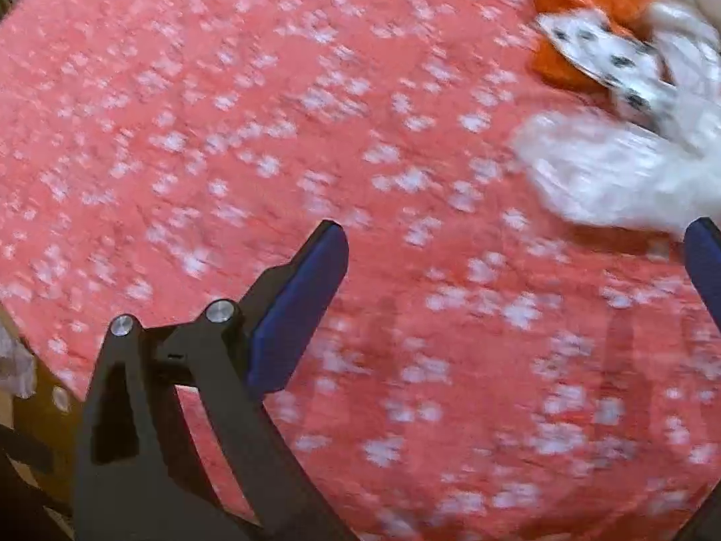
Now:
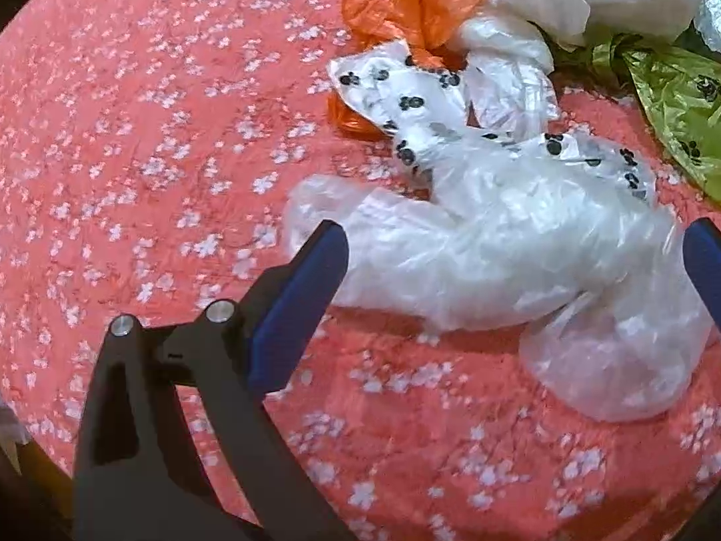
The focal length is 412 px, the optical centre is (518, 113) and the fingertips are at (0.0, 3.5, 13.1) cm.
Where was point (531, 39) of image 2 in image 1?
[706, 24]
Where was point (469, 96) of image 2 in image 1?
[665, 63]
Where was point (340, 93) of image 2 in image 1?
[557, 46]
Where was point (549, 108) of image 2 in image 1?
out of view
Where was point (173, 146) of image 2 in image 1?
[343, 81]
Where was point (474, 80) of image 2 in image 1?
[667, 50]
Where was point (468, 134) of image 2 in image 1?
[681, 91]
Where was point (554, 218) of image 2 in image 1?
out of view
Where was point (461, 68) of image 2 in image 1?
[648, 40]
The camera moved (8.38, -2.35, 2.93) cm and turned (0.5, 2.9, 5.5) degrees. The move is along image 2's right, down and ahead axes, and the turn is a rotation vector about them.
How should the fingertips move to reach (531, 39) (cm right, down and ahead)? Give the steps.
Match in image 1: (706, 24)
Lens distortion: too large to triangulate
Estimated depth: about 18.4 cm
Right of the camera = (x - centre x) * depth / focal length = (531 - 518) * 18.4 / 412 = 0.6 cm
Down from the camera = (y - centre y) * depth / focal length = (39 - 113) * 18.4 / 412 = -3.3 cm
From the fingertips = (right, down, depth) - fingertips = (0.6, -3.3, 18.4) - (0.0, 3.5, 13.1) = (0.6, -6.8, 5.3) cm
Would the fingertips close on that exact spot? no
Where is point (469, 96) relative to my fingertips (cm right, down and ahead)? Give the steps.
Match in image 1: (665, 63)
Lens distortion: small
With the camera's turn undone = (665, 63) rotated by (-0.5, -2.9, -5.5) degrees = (637, 55)
Shift in x = 637 - 469 = 168 px
Pixels from centre = 637 - 518 = 119 px
Depth = (focal length * move right - pixels from centre * move ahead) / shift = (412 * 8.38 - 119 * 2.93) / 168 = (3452.56 - 348.67) / 168 = 3103.89 / 168 = 18.5 cm
Right of the camera = (x - centre x) * depth / focal length = (469 - 518) * 18.5 / 412 = -2.2 cm
Down from the camera = (y - centre y) * depth / focal length = (96 - 113) * 18.5 / 412 = -0.8 cm
From the fingertips = (right, down, depth) - fingertips = (-2.2, -0.8, 18.5) - (0.0, 3.5, 13.1) = (-2.2, -4.3, 5.4) cm
Would the fingertips close on that exact spot? no
